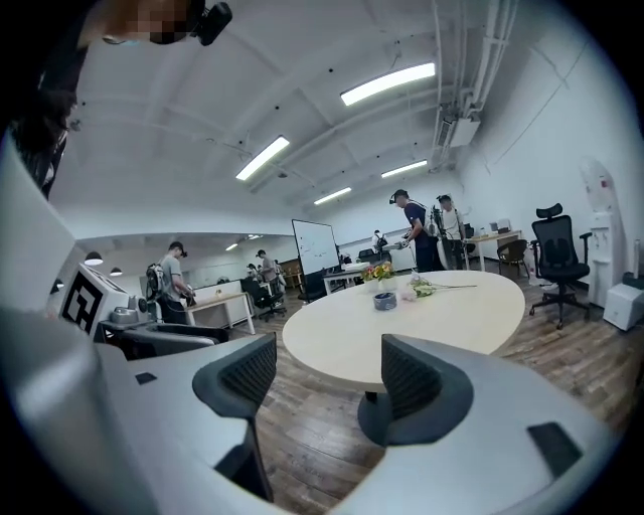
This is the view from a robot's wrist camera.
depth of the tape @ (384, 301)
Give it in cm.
56 cm
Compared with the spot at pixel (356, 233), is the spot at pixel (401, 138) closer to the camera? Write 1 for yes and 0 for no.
1
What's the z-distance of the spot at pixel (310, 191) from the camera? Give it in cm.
508 cm
